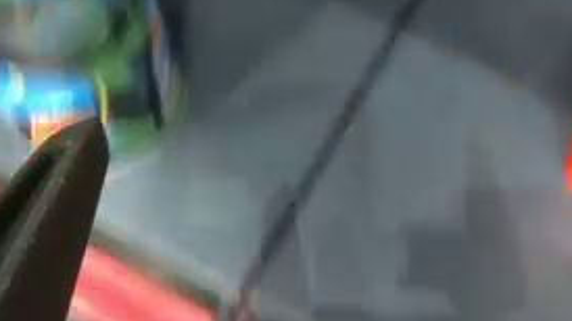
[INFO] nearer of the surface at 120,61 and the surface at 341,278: surface at 120,61
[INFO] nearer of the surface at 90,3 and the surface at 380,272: surface at 90,3
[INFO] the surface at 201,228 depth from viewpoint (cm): 25.7
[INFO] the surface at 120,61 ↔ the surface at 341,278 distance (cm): 11.1
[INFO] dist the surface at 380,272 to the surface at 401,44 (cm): 9.2
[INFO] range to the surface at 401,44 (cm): 27.4
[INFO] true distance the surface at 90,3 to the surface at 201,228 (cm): 10.8
